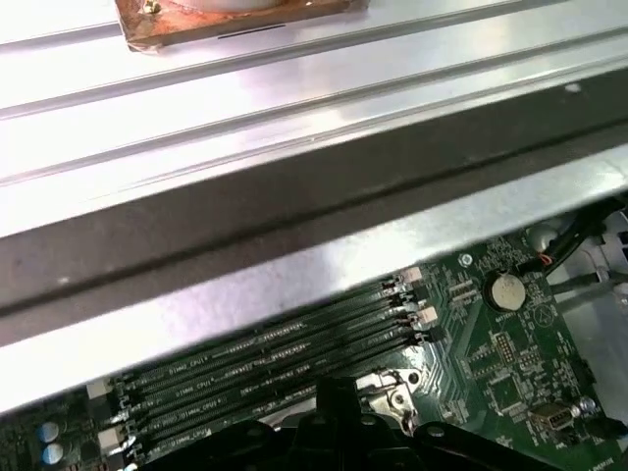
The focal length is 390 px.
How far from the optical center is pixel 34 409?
0.557 feet

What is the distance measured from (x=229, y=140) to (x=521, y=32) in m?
0.223

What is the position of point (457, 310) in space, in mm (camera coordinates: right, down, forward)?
(78, 38, 210)

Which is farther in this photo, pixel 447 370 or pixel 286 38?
pixel 286 38

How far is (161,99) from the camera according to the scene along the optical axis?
229 millimetres

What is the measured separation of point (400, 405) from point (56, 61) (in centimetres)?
27.0

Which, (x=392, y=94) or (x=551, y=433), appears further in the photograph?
(x=392, y=94)

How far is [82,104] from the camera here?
221mm

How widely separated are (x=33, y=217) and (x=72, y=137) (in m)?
0.049

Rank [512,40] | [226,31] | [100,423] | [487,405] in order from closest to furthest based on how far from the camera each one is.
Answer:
[100,423], [487,405], [226,31], [512,40]

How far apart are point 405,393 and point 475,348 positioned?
0.155 ft

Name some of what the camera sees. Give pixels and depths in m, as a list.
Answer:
- copper-edged block [227, 15]: 0.237 m

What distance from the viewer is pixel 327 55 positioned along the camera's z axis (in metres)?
0.250

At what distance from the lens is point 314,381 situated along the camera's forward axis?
0.189m

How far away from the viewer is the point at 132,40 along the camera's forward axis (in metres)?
0.225

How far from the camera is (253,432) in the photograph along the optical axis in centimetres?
10.0

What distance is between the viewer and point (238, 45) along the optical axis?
0.797 feet

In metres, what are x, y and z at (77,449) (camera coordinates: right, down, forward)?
(-0.104, 0.092, 0.170)
